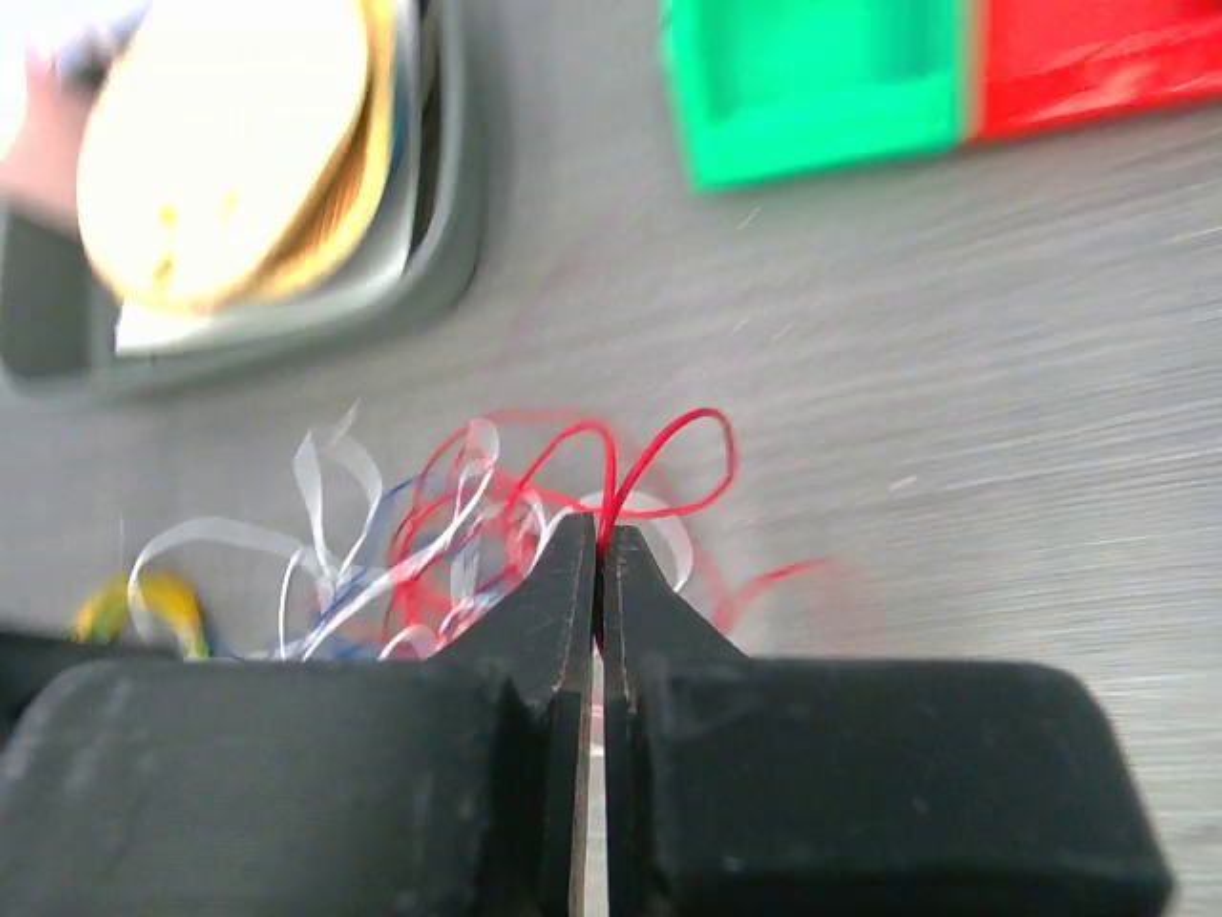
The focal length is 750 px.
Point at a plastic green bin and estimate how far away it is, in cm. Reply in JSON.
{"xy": [787, 86], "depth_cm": 38.2}
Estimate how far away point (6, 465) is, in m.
0.54
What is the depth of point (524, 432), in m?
0.40
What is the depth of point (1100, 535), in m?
0.29
